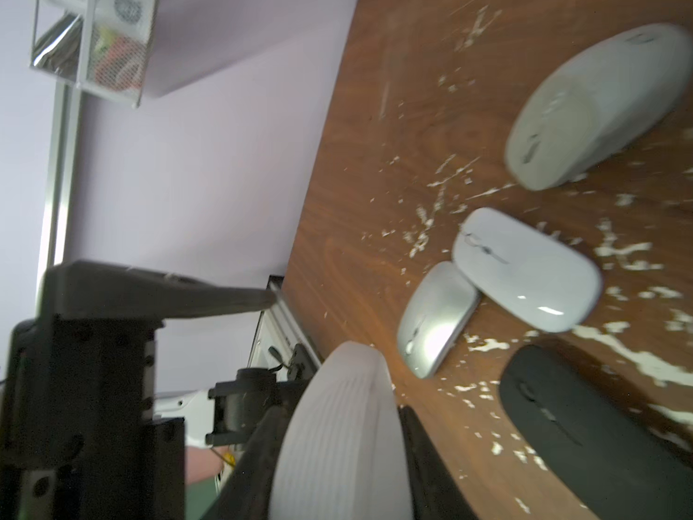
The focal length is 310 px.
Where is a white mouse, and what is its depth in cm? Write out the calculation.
Pixel: (608, 95)
Edge pixels: (570, 60), (628, 143)
Size in pixels = √((628 - 570)² + (143 - 60)²) = 101 px
Physical size ≈ 6.2 cm
Depth = focal length × physical size / size in pixels = 310 × 6.2 / 101 = 19.0 cm
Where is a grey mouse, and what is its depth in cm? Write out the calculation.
Pixel: (443, 301)
Edge pixels: (405, 362), (461, 273)
Size in pixels = √((461 - 405)² + (362 - 273)²) = 105 px
Physical size ≈ 9.9 cm
Depth = focal length × physical size / size in pixels = 310 × 9.9 / 105 = 29.2 cm
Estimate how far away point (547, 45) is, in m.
0.251
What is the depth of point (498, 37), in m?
0.289
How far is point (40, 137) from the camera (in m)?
0.459
